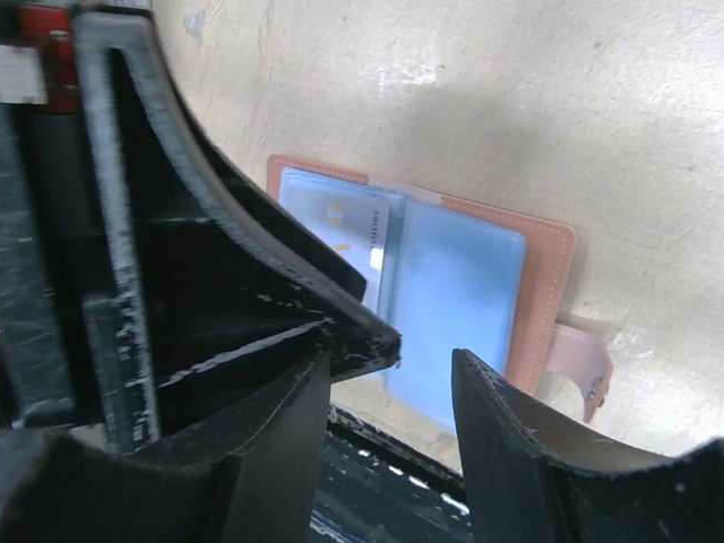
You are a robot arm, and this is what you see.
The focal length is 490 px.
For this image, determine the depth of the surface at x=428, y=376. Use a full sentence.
From the viewpoint of this photo, the surface at x=428, y=376 is 23.1 cm away.
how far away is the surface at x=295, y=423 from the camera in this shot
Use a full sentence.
The surface at x=295, y=423 lies at roughly 9.5 cm from the camera.
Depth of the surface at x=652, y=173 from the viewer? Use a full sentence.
Seen from the camera, the surface at x=652, y=173 lies at a depth of 17.5 cm.
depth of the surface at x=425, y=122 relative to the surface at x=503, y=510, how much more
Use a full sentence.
Taking the surface at x=503, y=510 as the reference, the surface at x=425, y=122 is farther away by 14.4 cm.
